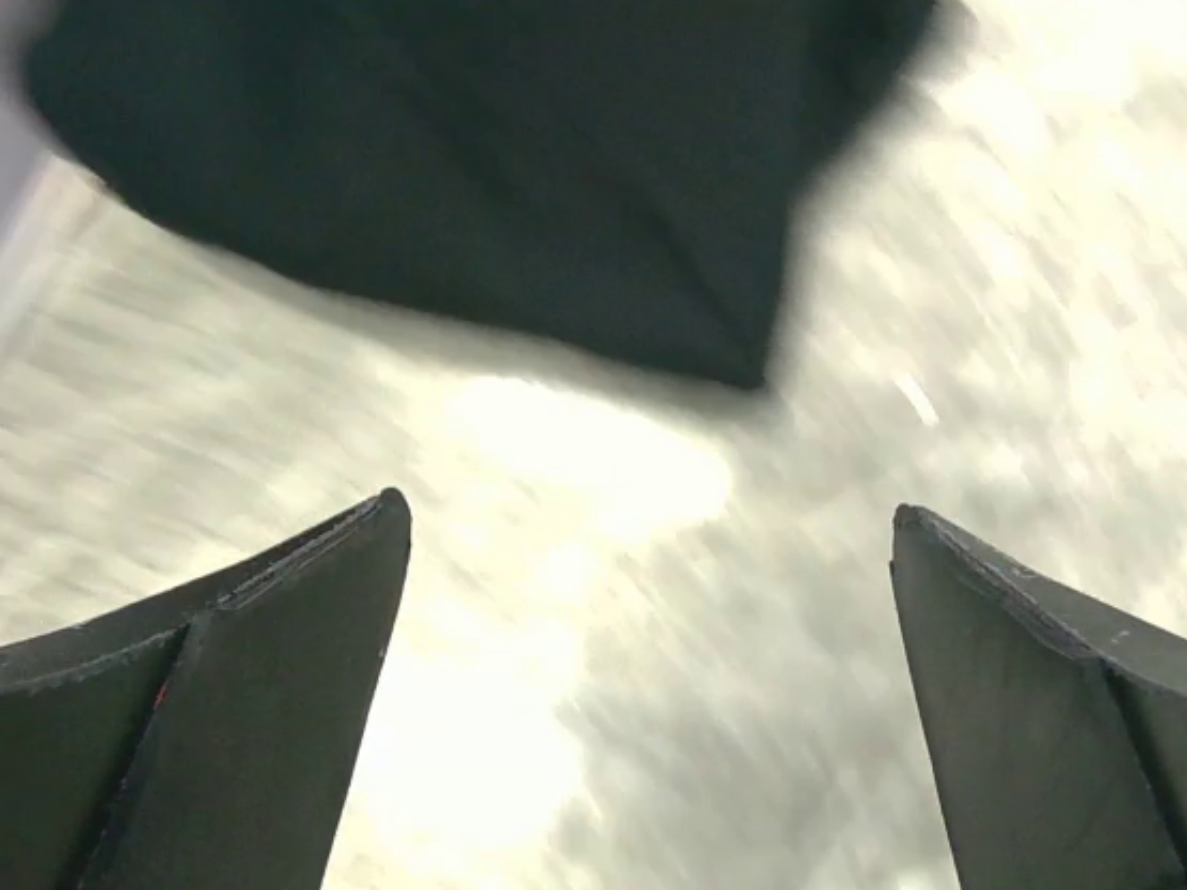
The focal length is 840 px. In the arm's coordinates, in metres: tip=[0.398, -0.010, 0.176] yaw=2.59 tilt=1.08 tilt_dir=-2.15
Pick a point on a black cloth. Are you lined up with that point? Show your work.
Black cloth: pixel (535, 116)
Where the gripper would land, going straight down: (647, 554)
Offset right in the picture ≈ -0.043 m
Offset up in the picture ≈ 0.151 m
Picture right, in the arm's axes = (cos(yaw), sin(yaw)) = (cos(2.59), sin(2.59)) = (-0.852, 0.524)
Picture up, in the arm's axes = (-sin(yaw), cos(yaw)) = (-0.524, -0.852)
Move = offset right × picture right + offset up × picture up = -0.043 × (-0.852, 0.524) + 0.151 × (-0.524, -0.852) = (-0.042, -0.151) m
New position = tip + move = (0.398, -0.010) + (-0.042, -0.151) = (0.356, -0.161) m
Distance to move = √((-0.042)² + (-0.151)²) = 0.157 m
Lined up (within 0.02 m)? 0.157 ≥ 0.02, so no
